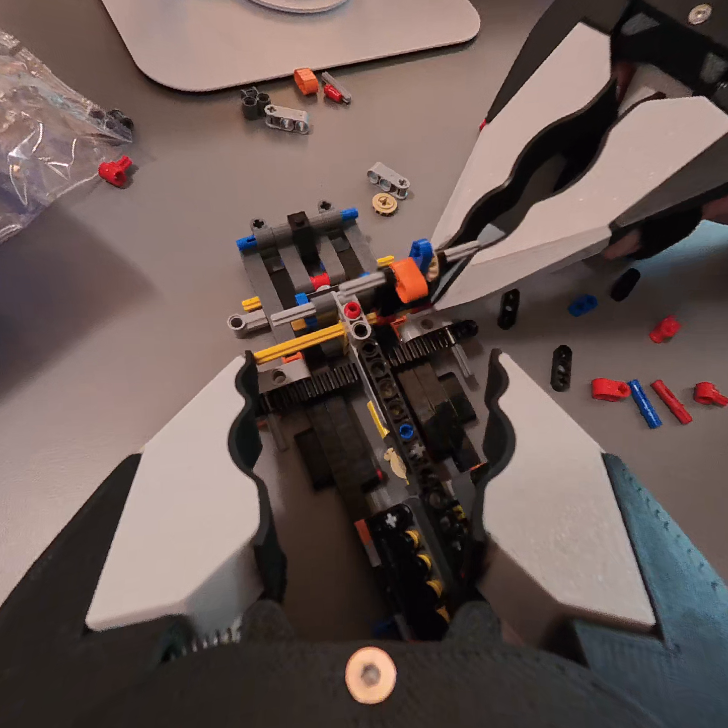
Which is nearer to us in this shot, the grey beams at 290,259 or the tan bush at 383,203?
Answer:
the grey beams
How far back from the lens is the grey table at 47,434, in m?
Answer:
0.150 m
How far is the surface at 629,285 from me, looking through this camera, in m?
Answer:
0.213 m
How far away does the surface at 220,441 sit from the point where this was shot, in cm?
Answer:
9.1 cm
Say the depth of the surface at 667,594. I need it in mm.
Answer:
58 mm
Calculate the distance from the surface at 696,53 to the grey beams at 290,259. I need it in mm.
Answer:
152 mm
